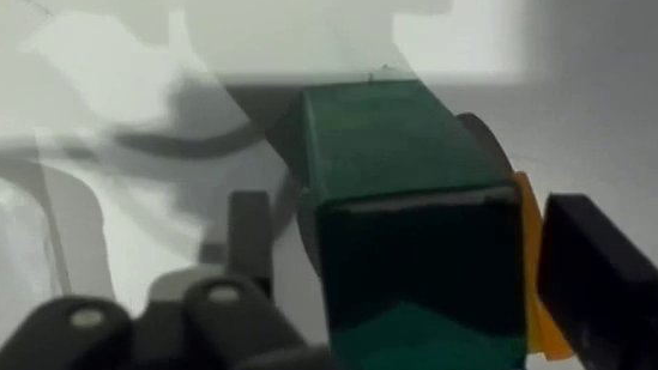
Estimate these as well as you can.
depth to pixel (126, 323)	117 mm
less depth (pixel (465, 276) vs pixel (77, 189))	Pixel (465, 276)
d(pixel (550, 44), pixel (77, 189))	145 mm
which nearer pixel (285, 273) vs pixel (452, 339)	Pixel (452, 339)
